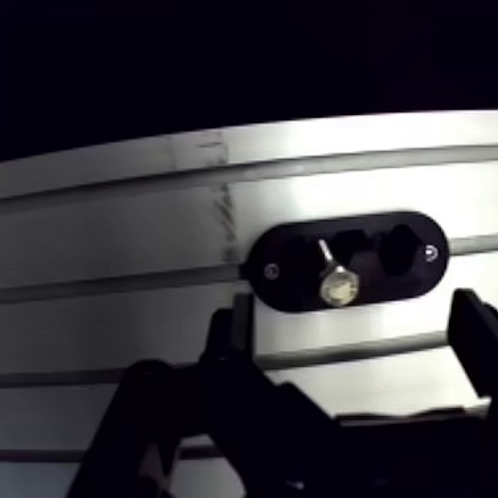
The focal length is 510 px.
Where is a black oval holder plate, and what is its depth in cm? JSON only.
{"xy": [379, 243], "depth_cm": 24.9}
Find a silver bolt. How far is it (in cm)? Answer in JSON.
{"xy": [431, 253], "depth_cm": 24.9}
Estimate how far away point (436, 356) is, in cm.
26.8
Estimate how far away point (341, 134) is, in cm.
25.4
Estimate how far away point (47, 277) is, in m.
0.258
